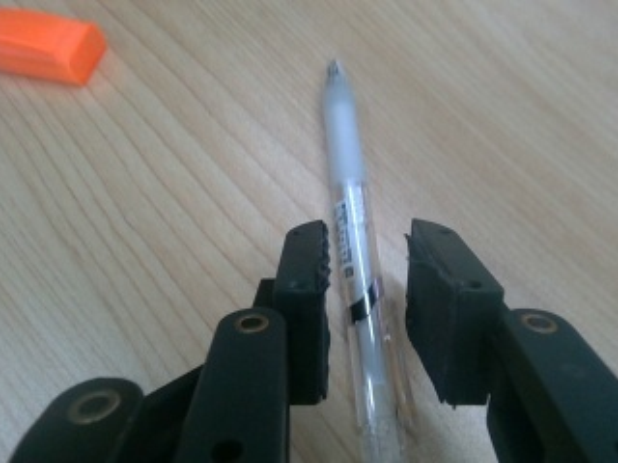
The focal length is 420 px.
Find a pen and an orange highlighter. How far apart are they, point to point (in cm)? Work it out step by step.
Pen: at (375, 406), depth ≈ 10.7 cm
Orange highlighter: at (35, 43), depth ≈ 15.0 cm
Gap across the image ≈ 16.3 cm
Depth gap = 15.0 - 10.7 = 4.3 cm
Total distance = √(gap across the image² + depth gap²) = √(16.3² + 4.3²) = 16.9 cm
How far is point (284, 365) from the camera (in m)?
0.061
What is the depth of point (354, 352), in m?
0.114
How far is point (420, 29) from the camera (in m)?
0.165
